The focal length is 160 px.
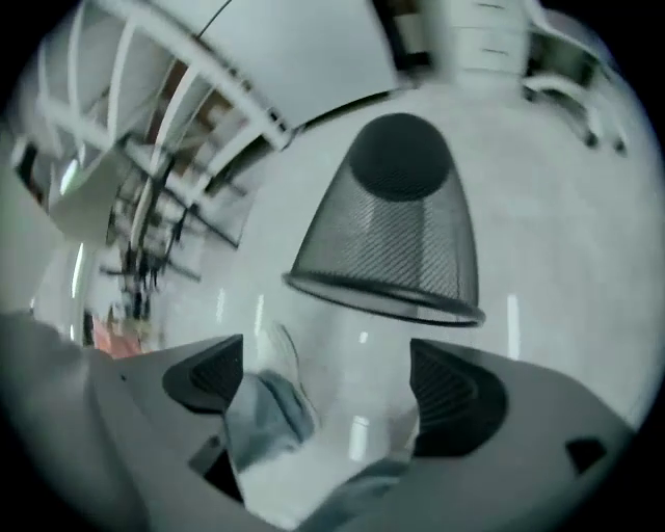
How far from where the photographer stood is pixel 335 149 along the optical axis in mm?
502

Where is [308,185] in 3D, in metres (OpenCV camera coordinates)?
(-0.060, -0.274, 0.507)

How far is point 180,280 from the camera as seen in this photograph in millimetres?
1099

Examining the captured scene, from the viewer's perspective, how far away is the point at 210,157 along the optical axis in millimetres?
1294

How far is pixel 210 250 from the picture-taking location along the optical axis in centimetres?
81.1

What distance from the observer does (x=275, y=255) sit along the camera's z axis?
1.581 feet

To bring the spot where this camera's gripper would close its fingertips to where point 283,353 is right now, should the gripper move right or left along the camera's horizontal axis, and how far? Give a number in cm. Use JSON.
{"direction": "left", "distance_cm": 9.0}

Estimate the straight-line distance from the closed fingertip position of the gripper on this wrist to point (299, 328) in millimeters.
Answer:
280

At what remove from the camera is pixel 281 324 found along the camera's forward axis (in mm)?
394

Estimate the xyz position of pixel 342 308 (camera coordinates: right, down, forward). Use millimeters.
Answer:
(36, 91, 323)

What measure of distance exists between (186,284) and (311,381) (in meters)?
1.212

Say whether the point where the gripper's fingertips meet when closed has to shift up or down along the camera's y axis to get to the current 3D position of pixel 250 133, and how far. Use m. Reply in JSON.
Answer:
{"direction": "up", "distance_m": 0.724}

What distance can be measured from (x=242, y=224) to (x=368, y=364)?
0.723 meters

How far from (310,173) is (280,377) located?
630mm

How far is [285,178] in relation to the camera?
1.975 ft

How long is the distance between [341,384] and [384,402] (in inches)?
3.61

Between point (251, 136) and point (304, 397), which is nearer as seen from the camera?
point (304, 397)

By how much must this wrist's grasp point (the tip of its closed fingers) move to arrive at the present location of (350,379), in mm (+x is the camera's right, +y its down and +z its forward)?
(57, 174, 161)

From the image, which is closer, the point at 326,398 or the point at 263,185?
the point at 326,398

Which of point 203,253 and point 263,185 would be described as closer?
point 263,185

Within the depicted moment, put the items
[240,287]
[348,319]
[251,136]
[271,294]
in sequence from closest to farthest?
[348,319] → [271,294] → [240,287] → [251,136]

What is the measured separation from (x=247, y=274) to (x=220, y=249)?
347 millimetres

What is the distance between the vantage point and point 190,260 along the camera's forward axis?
3.396 ft

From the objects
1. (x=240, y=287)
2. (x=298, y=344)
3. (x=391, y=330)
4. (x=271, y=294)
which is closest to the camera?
(x=391, y=330)

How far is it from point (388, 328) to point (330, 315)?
4.83 inches

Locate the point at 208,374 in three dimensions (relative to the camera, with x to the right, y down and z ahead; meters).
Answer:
(-0.049, 0.046, 0.049)

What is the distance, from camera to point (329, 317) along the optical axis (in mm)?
331
